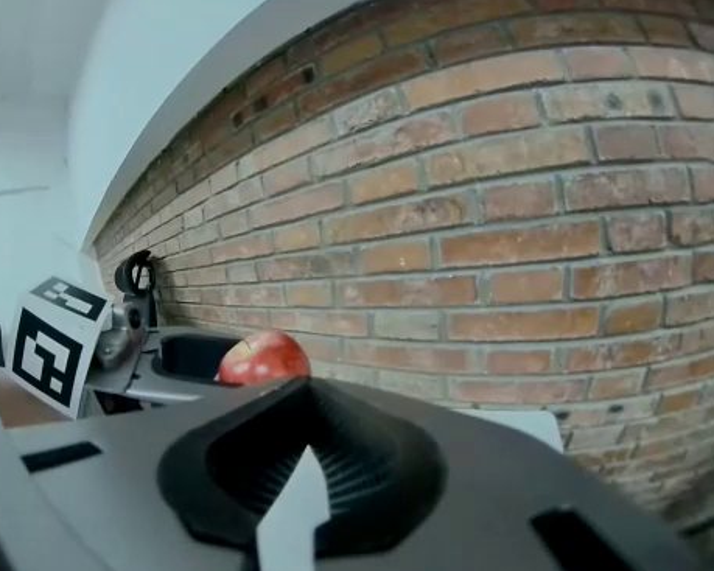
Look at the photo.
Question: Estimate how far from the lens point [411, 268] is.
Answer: 35.4cm

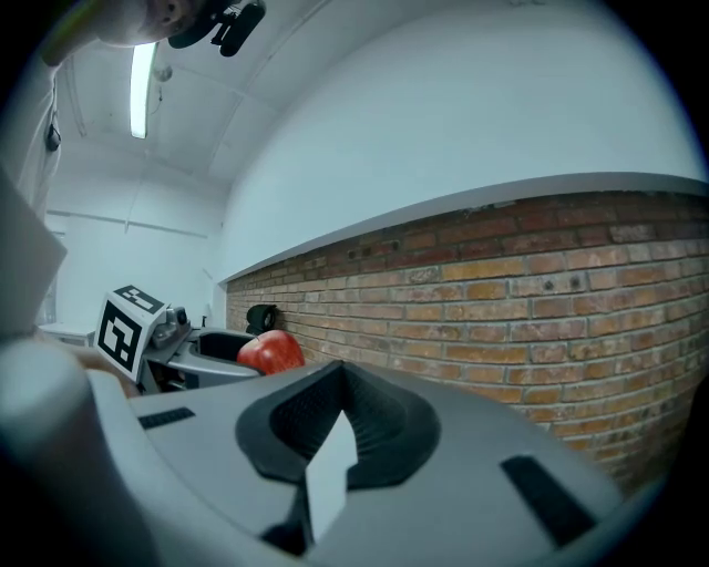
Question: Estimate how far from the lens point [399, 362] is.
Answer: 51.3cm

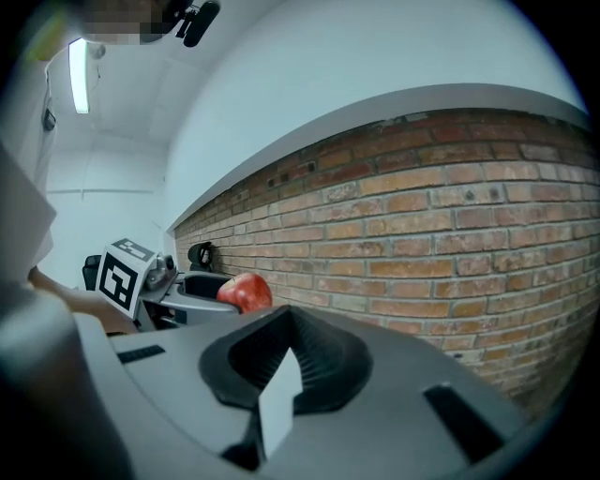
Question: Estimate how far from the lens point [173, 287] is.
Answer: 15.2cm

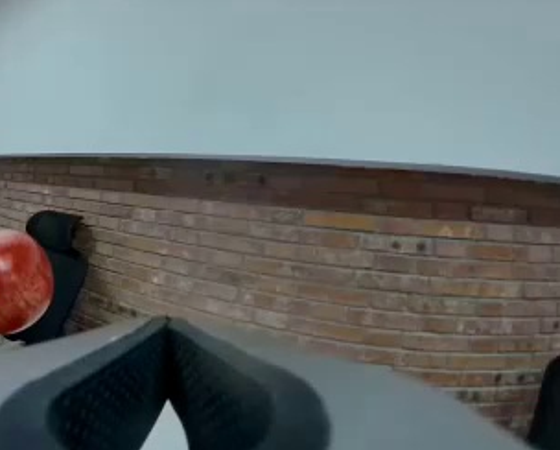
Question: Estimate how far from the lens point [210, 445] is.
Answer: 8.4cm

